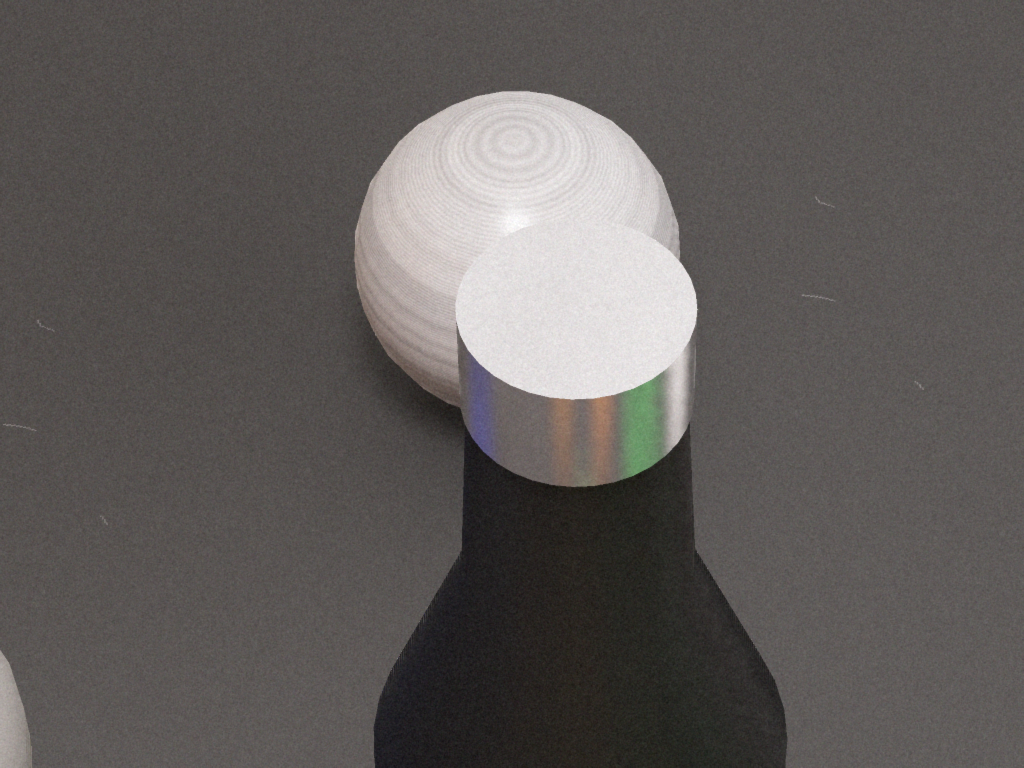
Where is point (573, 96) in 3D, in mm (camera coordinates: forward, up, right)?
(770, 65, 14)

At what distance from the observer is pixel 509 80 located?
0.77 meters

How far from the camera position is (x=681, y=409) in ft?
1.39

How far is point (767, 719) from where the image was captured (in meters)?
0.48

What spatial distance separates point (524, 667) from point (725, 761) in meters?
0.04

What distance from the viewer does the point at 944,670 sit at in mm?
665

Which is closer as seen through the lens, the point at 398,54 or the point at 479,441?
the point at 479,441

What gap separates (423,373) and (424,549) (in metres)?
0.04

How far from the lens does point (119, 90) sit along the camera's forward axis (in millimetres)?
774

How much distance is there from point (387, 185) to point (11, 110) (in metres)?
0.13

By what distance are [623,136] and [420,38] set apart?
112 mm

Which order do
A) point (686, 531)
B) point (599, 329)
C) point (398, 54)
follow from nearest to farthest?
point (599, 329)
point (686, 531)
point (398, 54)

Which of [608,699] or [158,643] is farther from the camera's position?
[158,643]

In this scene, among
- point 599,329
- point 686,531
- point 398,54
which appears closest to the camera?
point 599,329

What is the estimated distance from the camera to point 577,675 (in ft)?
1.48

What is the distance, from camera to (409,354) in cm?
67.9

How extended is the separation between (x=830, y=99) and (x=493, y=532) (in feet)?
1.14

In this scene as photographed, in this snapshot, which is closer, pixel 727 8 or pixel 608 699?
pixel 608 699

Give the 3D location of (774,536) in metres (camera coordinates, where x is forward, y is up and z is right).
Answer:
(0.687, -0.031, 0.053)

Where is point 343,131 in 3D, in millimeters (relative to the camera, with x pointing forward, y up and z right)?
(764, 57, -38)

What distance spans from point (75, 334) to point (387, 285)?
0.09m

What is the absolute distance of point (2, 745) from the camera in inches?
17.09

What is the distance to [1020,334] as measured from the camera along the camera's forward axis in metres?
0.72
